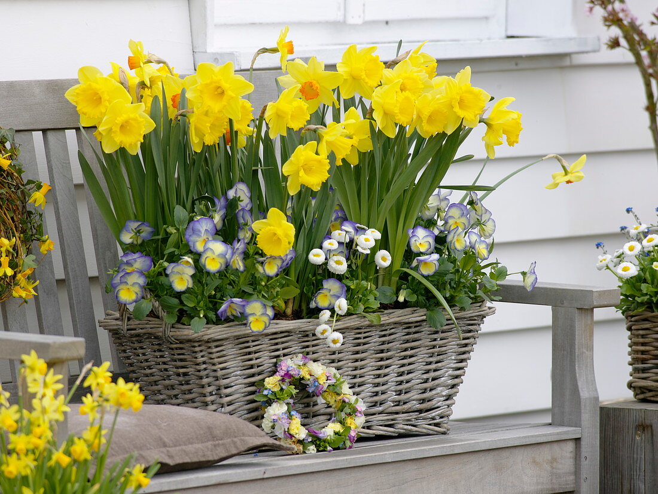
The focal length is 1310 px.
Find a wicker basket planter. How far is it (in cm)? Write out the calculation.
Pixel: (366, 360)
Edges: (119, 356), (465, 369)
Apparent span = sqrt((465 - 119)^2 + (369 - 356)^2) = 346 px
True span ≈ 52.5 cm
Depth = focal length * true span / apparent span = 1310 * 52.5 / 346 = 198.8 cm
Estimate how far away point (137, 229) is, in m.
1.947
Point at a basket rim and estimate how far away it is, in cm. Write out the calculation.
Pixel: (283, 323)
Edges: (102, 327), (493, 310)
Apparent span = sqrt((493 - 102)^2 + (327 - 310)^2) = 391 px
True span ≈ 58.3 cm
Depth = focal length * true span / apparent span = 1310 * 58.3 / 391 = 195.3 cm
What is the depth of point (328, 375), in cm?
194.9
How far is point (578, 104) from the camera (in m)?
2.715
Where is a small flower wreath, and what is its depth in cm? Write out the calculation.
Pixel: (317, 387)
Edges: (264, 380), (355, 435)
Apparent span = sqrt((355 - 264)^2 + (435 - 380)^2) = 106 px
True span ≈ 15.7 cm
Depth = focal length * true span / apparent span = 1310 * 15.7 / 106 = 194.0 cm
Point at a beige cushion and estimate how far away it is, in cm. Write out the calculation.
Pixel: (177, 435)
Edges: (68, 427), (289, 447)
Apparent span = sqrt((289 - 68)^2 + (447 - 427)^2) = 222 px
True span ≈ 30.1 cm
Depth = focal length * true span / apparent span = 1310 * 30.1 / 222 = 177.6 cm
